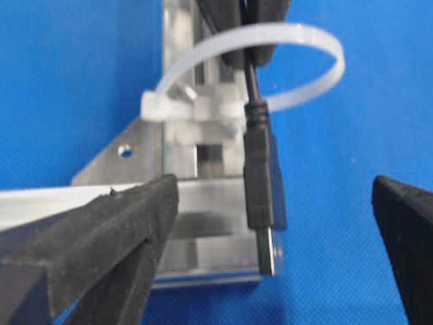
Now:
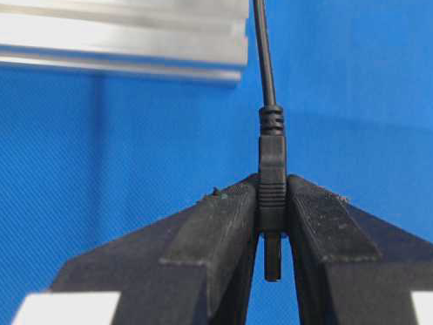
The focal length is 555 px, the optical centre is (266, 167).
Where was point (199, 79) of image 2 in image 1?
[210, 285]
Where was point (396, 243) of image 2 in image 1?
on the gripper
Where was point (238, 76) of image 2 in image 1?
[256, 277]
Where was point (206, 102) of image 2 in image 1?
[225, 308]
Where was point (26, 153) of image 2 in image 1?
out of view
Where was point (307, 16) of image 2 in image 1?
[334, 180]
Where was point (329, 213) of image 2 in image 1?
on the gripper
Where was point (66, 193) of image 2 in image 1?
out of view
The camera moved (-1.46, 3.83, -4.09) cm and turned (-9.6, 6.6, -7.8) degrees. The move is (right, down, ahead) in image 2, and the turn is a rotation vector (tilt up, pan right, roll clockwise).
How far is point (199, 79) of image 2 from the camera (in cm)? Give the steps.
In image 1: (210, 285)
Lens distortion: small
With the camera's turn undone = (210, 285) rotated by (9.6, -6.6, 7.8) degrees = (137, 179)
Parallax in y = 179 - 79 = 100 px
Pixels from centre = 179 - 167 = 12 px
Depth = (focal length * move down - pixels from centre * move ahead) / parallax = (555 * 3.83 - 12 * (-4.09)) / 100 = (2125.65 - (-49.08)) / 100 = 2174.73 / 100 = 21.7 cm
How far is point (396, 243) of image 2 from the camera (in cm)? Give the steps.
In image 1: it moves with the camera, so can't triangulate
Depth: about 8.6 cm
